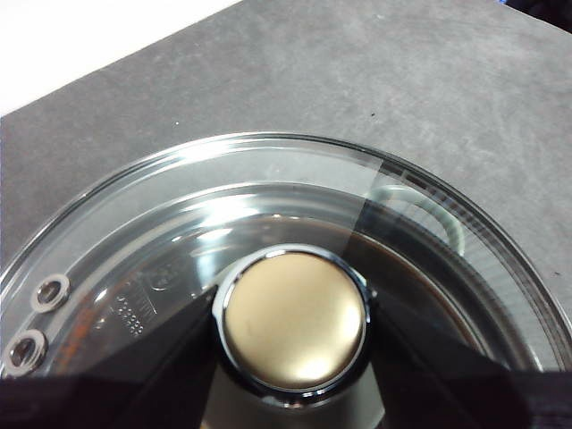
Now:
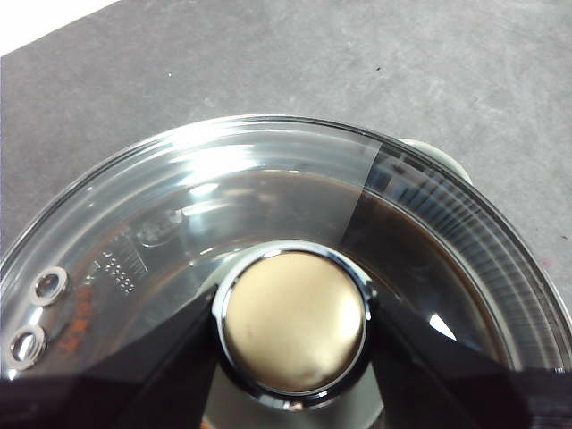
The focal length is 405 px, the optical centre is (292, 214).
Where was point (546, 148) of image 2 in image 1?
[535, 187]
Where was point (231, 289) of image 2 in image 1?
moved
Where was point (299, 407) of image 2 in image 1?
moved
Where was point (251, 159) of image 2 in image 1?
[255, 208]
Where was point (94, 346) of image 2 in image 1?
hidden
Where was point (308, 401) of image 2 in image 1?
moved
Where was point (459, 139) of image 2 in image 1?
[452, 180]
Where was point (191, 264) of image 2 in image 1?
hidden
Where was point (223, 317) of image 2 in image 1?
moved
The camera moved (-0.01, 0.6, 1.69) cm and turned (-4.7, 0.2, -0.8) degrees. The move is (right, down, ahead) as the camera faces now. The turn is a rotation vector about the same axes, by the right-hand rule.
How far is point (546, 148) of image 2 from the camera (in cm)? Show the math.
In image 1: (535, 187)
Lens distortion: small
Corrected for the turn = (535, 187) rotated by (4.7, -0.2, 0.8) degrees = (536, 157)
Disparity in x = 536 - 546 = -10 px
Pixels from centre = 536 - 292 = 244 px
Depth = (focal length * move right - pixels from centre * move ahead) / disparity = (405 * (-0.01) - 244 * 1.69) / (-10) = (-4.05 - 412.36) / (-10) = -416.41 / (-10) = 41.6 cm
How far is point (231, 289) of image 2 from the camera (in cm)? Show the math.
In image 1: it moved, so can't triangulate
Estimated depth ≈ 11.0 cm
